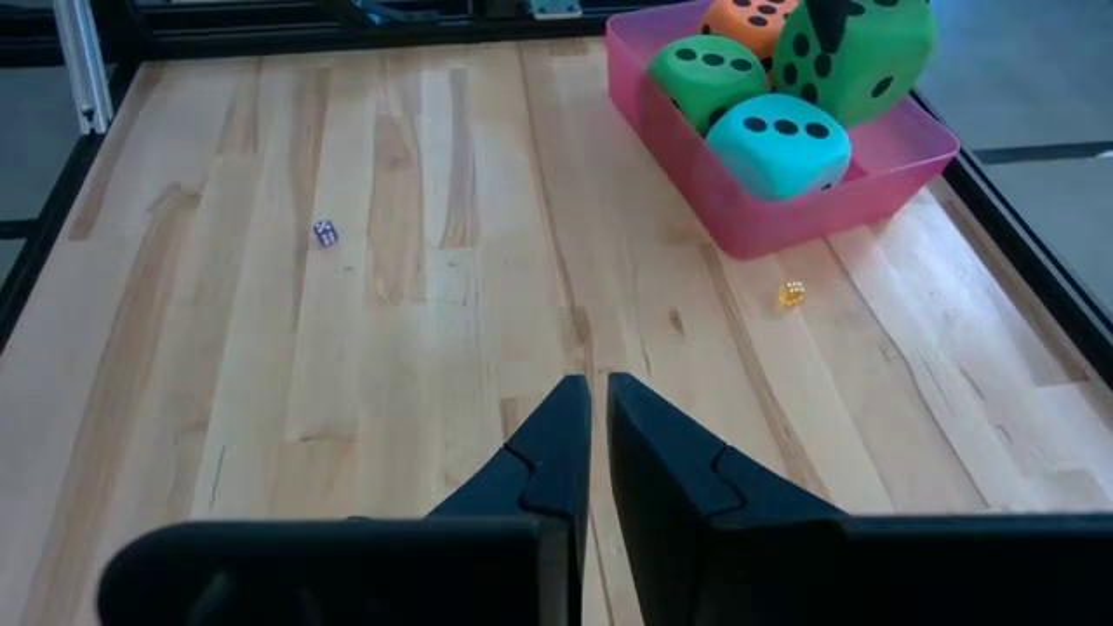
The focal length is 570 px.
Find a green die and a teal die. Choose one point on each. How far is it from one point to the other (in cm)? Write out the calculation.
Green die: at (705, 68), depth ≈ 43.4 cm
Teal die: at (778, 141), depth ≈ 38.5 cm
Offset across the image ≈ 7.9 cm
Depth offset = 43.4 - 38.5 = 4.9 cm
Distance = √(offset across the image² + depth offset²) = √(7.9² + 4.9²) = 9.3 cm
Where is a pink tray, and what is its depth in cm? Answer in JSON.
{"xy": [906, 146], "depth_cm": 45.0}
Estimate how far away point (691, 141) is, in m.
0.42
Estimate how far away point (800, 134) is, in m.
0.39
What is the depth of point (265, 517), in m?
0.31
